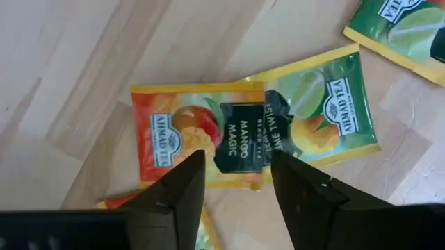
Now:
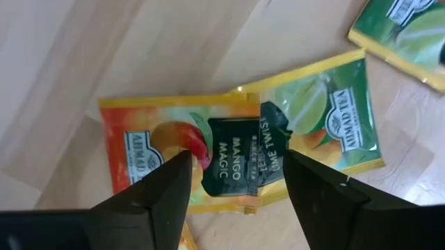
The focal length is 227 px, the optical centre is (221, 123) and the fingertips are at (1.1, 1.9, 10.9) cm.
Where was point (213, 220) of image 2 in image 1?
[223, 194]
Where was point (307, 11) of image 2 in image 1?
[307, 11]
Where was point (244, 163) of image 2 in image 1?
[251, 143]
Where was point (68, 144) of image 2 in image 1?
[105, 123]
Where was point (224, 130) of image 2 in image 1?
[233, 114]
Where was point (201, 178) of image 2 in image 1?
[213, 155]
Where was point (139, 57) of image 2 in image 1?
[165, 51]
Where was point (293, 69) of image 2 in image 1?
[295, 61]
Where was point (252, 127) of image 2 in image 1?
[258, 111]
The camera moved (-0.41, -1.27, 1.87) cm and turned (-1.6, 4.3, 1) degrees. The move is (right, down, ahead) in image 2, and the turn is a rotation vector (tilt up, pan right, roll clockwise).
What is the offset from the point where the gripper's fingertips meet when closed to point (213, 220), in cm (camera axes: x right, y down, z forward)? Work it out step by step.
In image 1: (223, 194)
Lens distortion: small
Corrected for the turn = (223, 194) rotated by (1.6, -4.3, -1) degrees = (207, 187)
Parallax in y = 187 − 220 = -33 px
Pixels from centre = 187 − 123 = 64 px
Depth = (focal length × move down − pixels from centre × move ahead) ÷ parallax = (227 × (-1.27) − 64 × 1.87) ÷ (-33) = (-288.29 − 119.68) ÷ (-33) = -407.97 ÷ (-33) = 12.4 cm
Right of the camera = (x − centre x) × depth ÷ focal length = (213 − 221) × 12.4 ÷ 227 = -0.4 cm
Down from the camera = (y − centre y) × depth ÷ focal length = (220 − 123) × 12.4 ÷ 227 = 5.3 cm
Offset = (right, down, depth) − fingertips = (-0.4, 5.3, 12.4) − (1.1, 1.9, 10.9) = (-1.5, 3.4, 1.5) cm
Between the fingers? no
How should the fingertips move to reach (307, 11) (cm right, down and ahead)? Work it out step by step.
In image 1: (307, 11)
Lens distortion: small
Corrected for the turn = (307, 11) rotated by (1.6, -4.3, -1) degrees = (287, 5)
Parallax in x = 287 − 307 = -20 px
Pixels from centre = 287 − 221 = 66 px
Depth = (focal length × move right − pixels from centre × move ahead) ÷ parallax = (227 × (-0.41) − 66 × 1.87) ÷ (-20) = (-93.07 − 123.42) ÷ (-20) = -216.49 ÷ (-20) = 10.8 cm
Right of the camera = (x − centre x) × depth ÷ focal length = (307 − 221) × 10.8 ÷ 227 = 4.1 cm
Down from the camera = (y − centre y) × depth ÷ focal length = (11 − 123) × 10.8 ÷ 227 = -5.3 cm
Offset = (right, down, depth) − fingertips = (4.1, -5.3, 10.8) − (1.1, 1.9, 10.9) = (3.0, -7.2, -0.1) cm
Between the fingers? no
